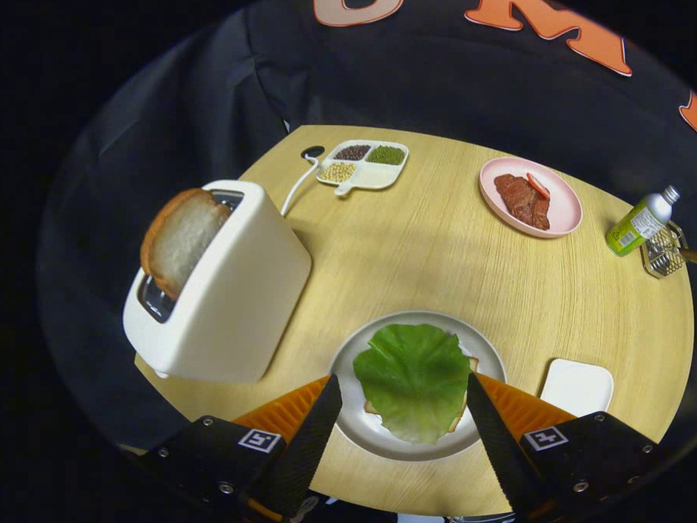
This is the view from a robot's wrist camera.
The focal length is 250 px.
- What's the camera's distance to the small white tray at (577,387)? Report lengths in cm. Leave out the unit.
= 18.0
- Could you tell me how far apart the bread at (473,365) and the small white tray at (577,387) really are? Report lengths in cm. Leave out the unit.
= 16.6
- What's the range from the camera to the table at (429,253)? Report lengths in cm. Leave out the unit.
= 34.0
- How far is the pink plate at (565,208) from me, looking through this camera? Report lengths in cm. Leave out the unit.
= 32.7
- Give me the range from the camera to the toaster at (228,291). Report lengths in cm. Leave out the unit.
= 20.7
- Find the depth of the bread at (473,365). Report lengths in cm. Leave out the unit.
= 22.6
